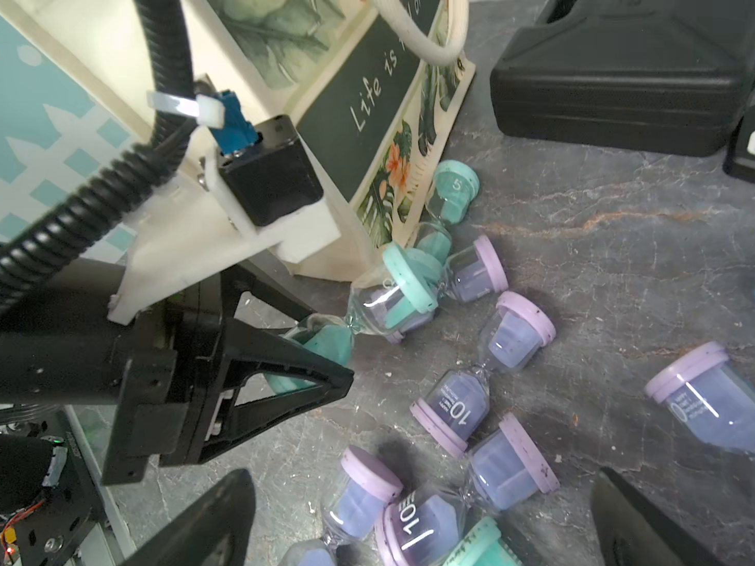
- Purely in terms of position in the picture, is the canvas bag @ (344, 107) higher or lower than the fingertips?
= higher
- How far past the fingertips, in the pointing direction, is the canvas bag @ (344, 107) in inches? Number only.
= 7.8
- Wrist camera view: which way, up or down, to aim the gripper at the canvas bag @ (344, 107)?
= up
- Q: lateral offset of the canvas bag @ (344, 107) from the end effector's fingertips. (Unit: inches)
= left 2.2
